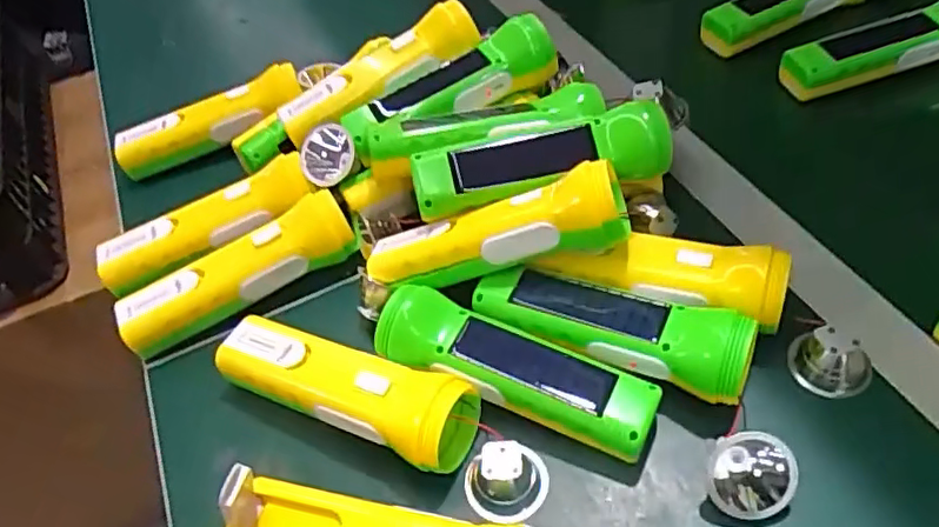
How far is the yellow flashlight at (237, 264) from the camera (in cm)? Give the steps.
Opposite edges: (118, 332), (347, 217)
True size ≈ 17.5 cm
Apparent size = √((347 - 118)² + (332 - 217)²) = 256 px
Focal length ≈ 680 px
Depth = focal length × true size / apparent size = 680 × 17.5 / 256 = 46.5 cm
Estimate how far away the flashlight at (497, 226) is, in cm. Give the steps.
Opposite edges: (366, 276), (618, 181)
True size ≈ 16.9 cm
Apparent size = √((618 - 366)² + (276 - 181)²) = 269 px
Depth = focal length × true size / apparent size = 680 × 16.9 / 269 = 42.7 cm
